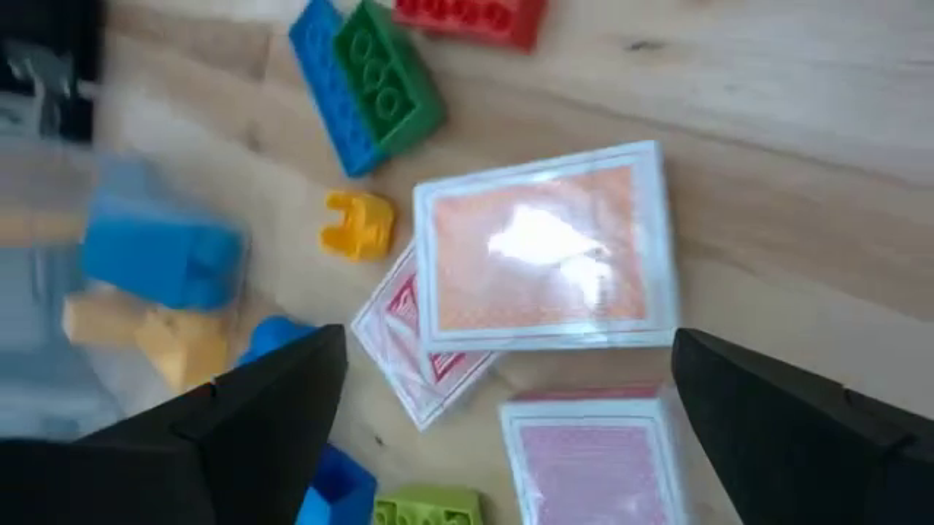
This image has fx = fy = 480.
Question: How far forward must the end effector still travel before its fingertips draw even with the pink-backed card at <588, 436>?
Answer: 4.4 cm.

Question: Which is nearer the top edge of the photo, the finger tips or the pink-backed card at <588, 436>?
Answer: The finger tips.

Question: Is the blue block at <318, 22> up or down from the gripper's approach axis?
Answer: Up.

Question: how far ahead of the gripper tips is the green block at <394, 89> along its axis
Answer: 13.0 cm.

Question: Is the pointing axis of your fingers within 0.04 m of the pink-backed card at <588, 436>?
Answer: No.

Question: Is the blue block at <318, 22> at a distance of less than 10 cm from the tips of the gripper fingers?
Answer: No.

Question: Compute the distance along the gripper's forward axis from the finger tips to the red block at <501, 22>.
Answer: 10.8 cm.

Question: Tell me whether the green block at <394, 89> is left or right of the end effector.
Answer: Left.

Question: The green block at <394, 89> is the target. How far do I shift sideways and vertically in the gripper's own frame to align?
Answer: Left: 4.3 cm, up: 5.4 cm.

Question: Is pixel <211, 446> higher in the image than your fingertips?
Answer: No.

